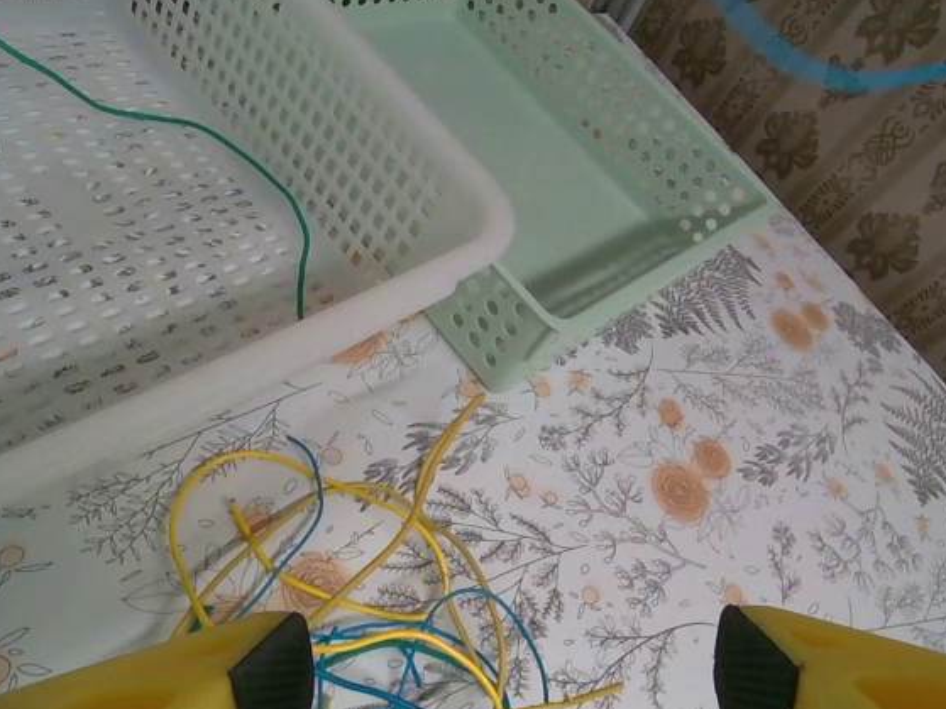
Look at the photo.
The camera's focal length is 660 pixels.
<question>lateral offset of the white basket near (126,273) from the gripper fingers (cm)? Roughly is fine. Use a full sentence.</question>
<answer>The left/right gap between the gripper fingers and the white basket measures 19 centimeters left.</answer>
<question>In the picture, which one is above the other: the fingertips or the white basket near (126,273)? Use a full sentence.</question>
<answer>In the picture, the white basket near (126,273) is above the fingertips.</answer>
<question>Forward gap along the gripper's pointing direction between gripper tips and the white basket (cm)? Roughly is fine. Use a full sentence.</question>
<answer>Along the gripper's pointing direction, the white basket lies ahead of the fingertips by 25 centimeters.</answer>
